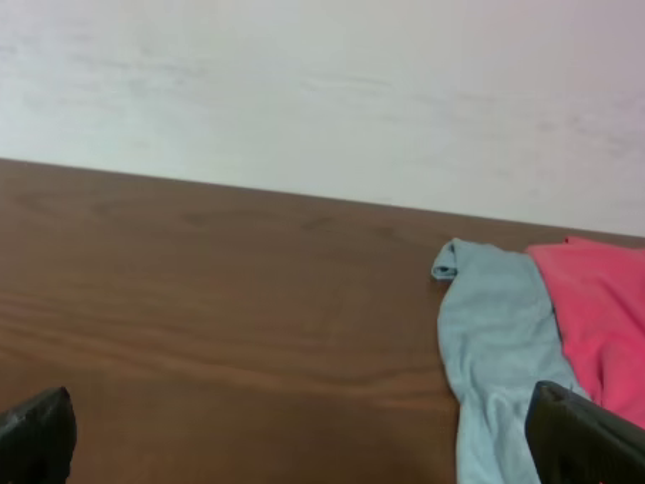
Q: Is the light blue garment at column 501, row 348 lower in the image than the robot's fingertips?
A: No.
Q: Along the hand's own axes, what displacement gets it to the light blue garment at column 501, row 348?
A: 7 in to the right, 6 in down and 9 in forward.
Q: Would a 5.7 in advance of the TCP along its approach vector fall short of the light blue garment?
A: Yes.
